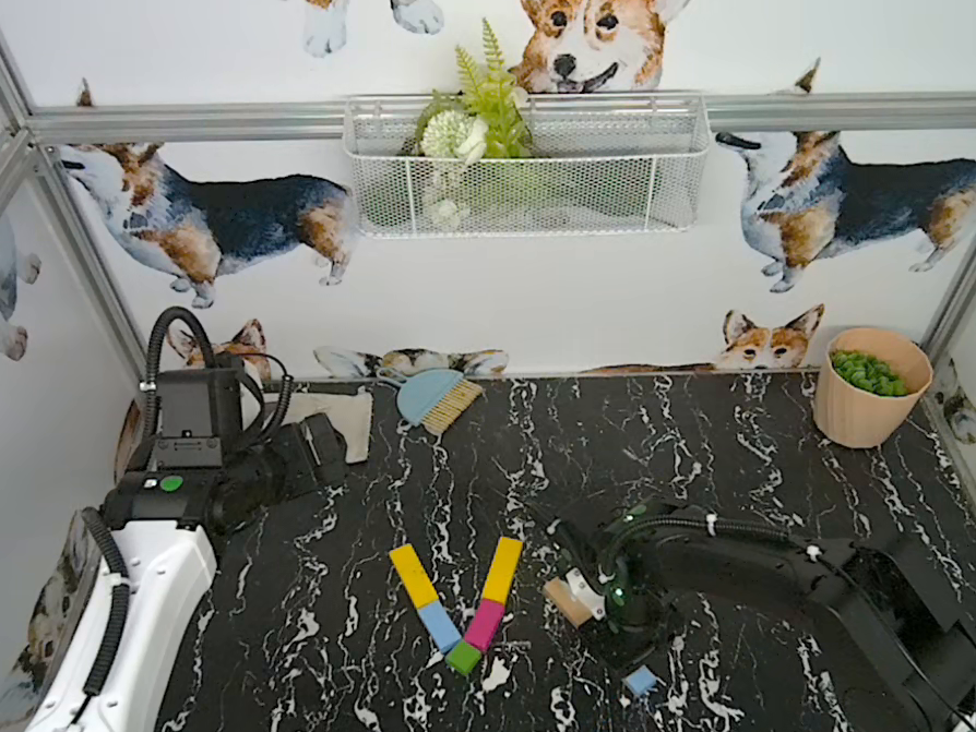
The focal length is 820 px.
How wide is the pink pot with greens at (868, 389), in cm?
13.1
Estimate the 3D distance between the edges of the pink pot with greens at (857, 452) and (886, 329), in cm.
17.3
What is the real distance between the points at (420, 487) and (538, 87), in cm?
52.6
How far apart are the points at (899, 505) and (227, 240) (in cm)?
96.0
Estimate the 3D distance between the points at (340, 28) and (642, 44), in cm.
33.3
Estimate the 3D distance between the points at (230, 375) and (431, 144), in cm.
36.8
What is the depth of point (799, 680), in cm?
93.6
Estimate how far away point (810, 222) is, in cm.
108.9
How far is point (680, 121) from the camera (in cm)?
94.1
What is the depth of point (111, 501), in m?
0.568
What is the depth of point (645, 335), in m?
1.236
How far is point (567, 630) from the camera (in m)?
0.973
